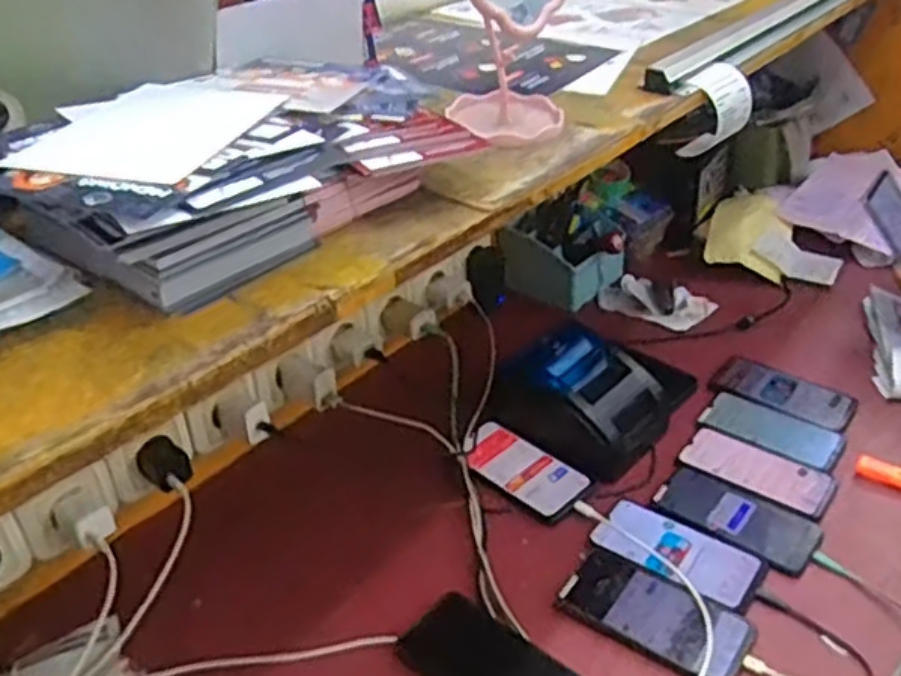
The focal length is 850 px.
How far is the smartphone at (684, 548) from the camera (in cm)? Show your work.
Edges: (594, 528), (751, 596)
Actual size parallel to the image plane ≈ 16.9 cm
Apparent size = sqrt((751 - 594)^2 + (596 - 528)^2) = 171 px
Depth = focal length * actual size / apparent size = 850 * 16.9 / 171 = 84.0 cm
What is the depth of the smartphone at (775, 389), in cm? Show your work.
Edges: (716, 371), (852, 417)
Actual size parallel to the image plane ≈ 18.1 cm
Apparent size = sqrt((852 - 716)^2 + (417 - 371)^2) = 144 px
Depth = focal length * actual size / apparent size = 850 * 18.1 / 144 = 106.8 cm
